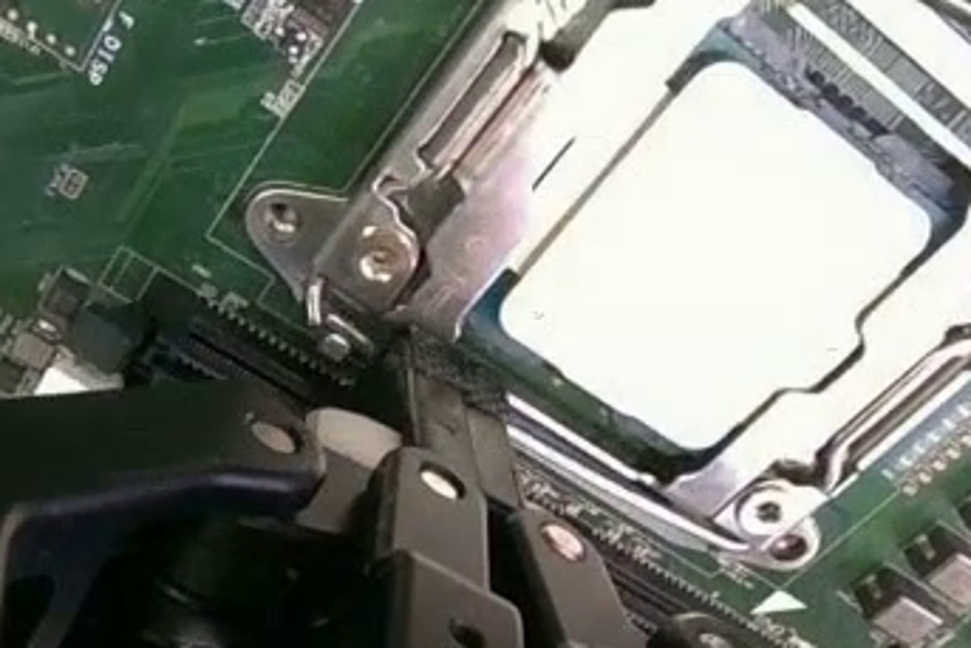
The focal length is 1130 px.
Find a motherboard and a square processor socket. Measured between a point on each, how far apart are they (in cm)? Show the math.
Motherboard: at (864, 326), depth ≈ 14.7 cm
Square processor socket: at (743, 222), depth ≈ 13.9 cm
Offset in the image plane ≈ 2.3 cm
Depth offset = 14.7 − 13.9 = 0.8 cm
Total distance = √(offset in the image plane² + depth offset²) = √(2.3² + 0.8²) = 2.4 cm
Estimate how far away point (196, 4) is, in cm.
13.4
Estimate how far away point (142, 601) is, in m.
0.110
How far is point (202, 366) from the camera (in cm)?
15.6
